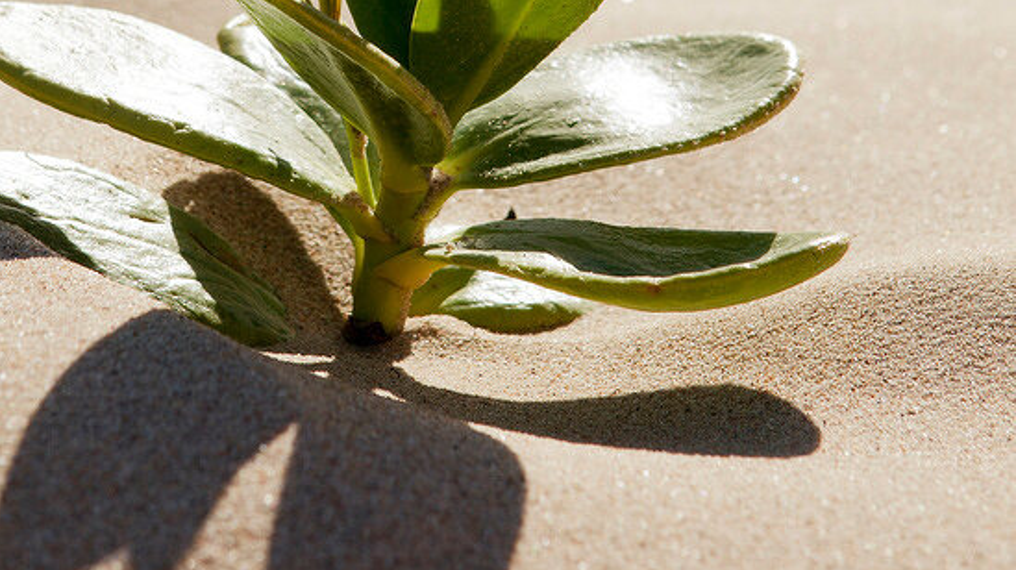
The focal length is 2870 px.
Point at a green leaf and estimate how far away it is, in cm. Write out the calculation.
Pixel: (637, 261)
Opposite edges: (426, 254), (833, 261)
Span in the image = √((833 − 426)² + (261 − 254)²) = 407 px
True span ≈ 7.5 cm
Distance = focal length × true span / span in the image = 2870 × 7.5 / 407 = 52.9 cm
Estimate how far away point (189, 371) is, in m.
0.50
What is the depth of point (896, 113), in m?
0.69
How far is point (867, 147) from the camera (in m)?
0.67
